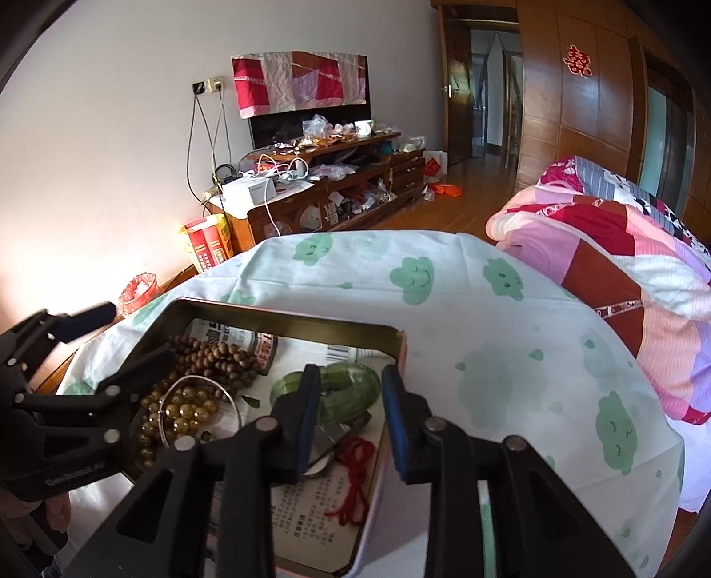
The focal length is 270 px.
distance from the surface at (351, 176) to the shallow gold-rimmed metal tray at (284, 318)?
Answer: ~1328mm
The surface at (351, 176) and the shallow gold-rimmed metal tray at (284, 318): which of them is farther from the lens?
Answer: The surface at (351, 176)
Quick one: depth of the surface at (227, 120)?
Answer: ~1073mm
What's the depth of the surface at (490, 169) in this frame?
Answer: ~2820mm
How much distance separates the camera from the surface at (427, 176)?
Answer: ~2159mm
